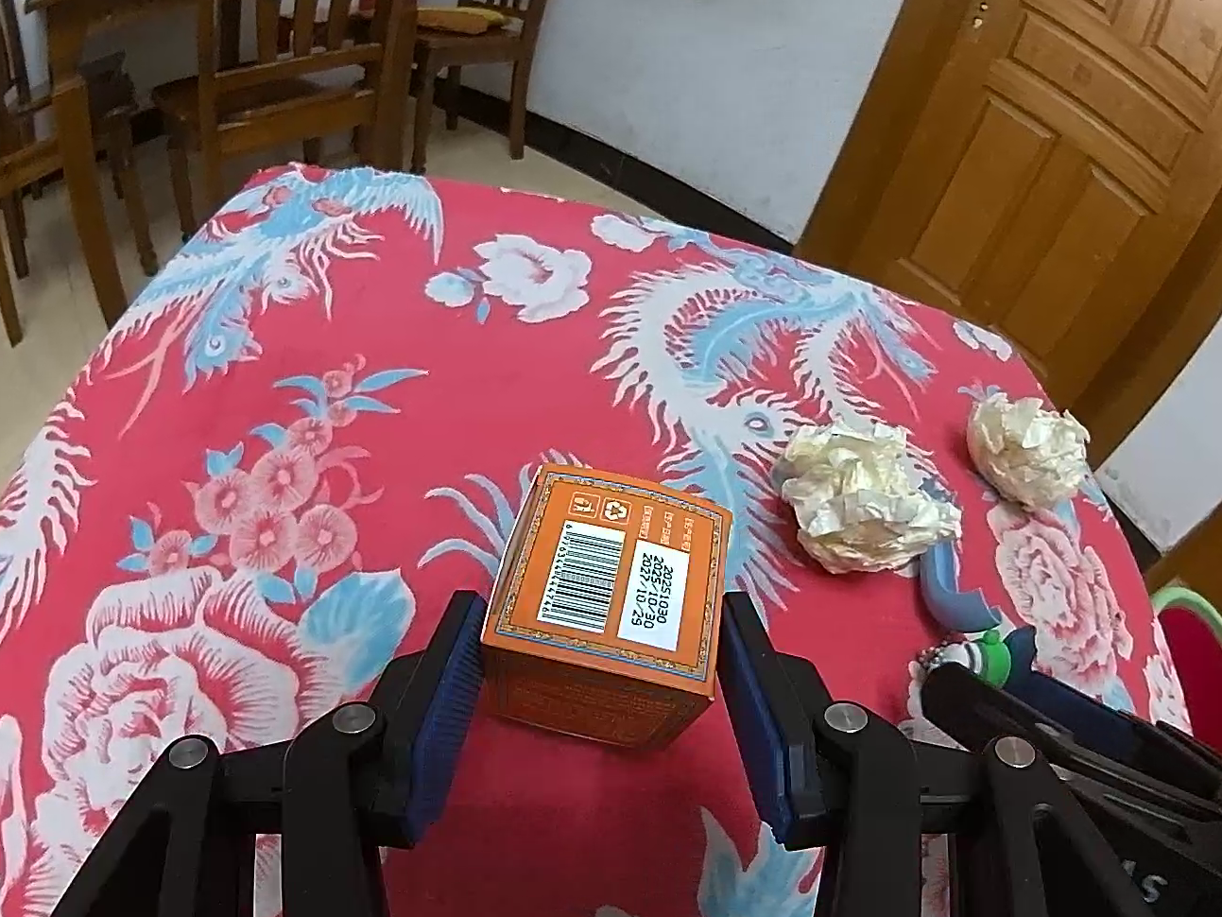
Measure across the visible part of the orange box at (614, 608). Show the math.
Actual size ≈ 4.3 cm
Edge pixels: (496, 581), (716, 632)
Size in the image = √((716 - 496)² + (632 - 581)²) = 226 px
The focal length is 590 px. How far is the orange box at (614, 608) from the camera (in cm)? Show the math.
Distance = focal length × actual size / size in the image = 590 × 4.3 / 226 = 11.2 cm
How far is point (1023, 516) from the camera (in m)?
0.249
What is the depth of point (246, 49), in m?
1.486
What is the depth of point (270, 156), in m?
1.346
